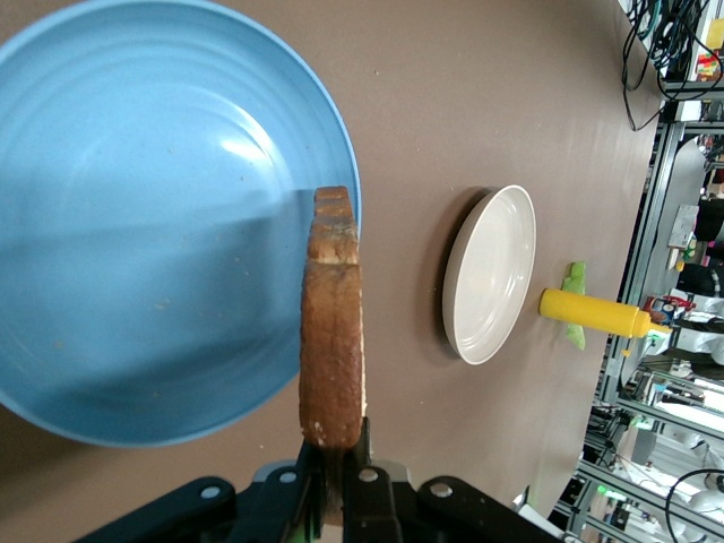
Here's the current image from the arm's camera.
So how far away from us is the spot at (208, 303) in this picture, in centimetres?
22.9cm

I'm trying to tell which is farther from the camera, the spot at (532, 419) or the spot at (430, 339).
the spot at (532, 419)

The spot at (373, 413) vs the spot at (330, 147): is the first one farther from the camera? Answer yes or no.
yes

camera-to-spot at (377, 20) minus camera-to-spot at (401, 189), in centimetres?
-6.2cm

